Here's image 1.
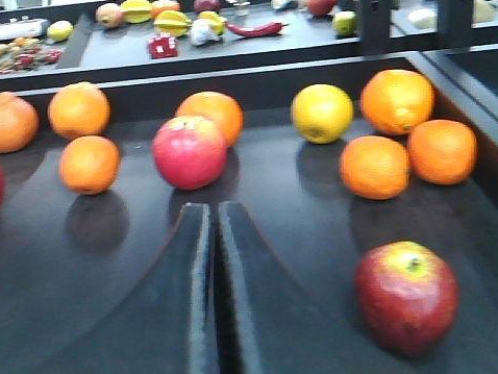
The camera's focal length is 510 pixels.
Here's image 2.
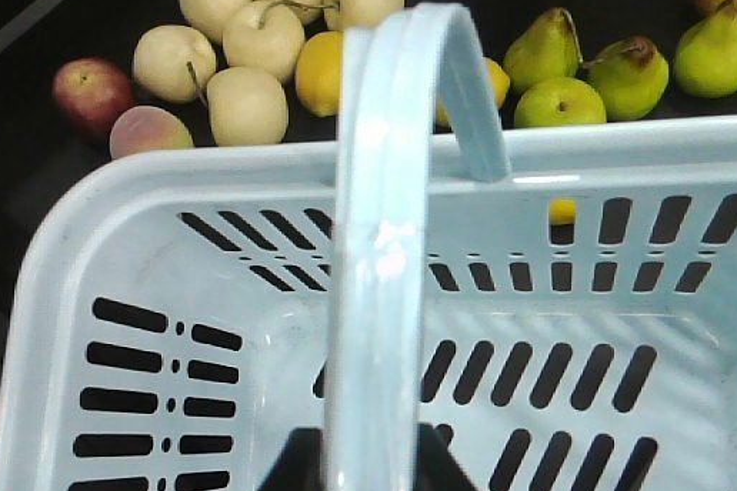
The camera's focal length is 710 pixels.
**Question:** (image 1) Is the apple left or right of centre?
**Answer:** right

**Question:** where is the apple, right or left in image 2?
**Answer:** left

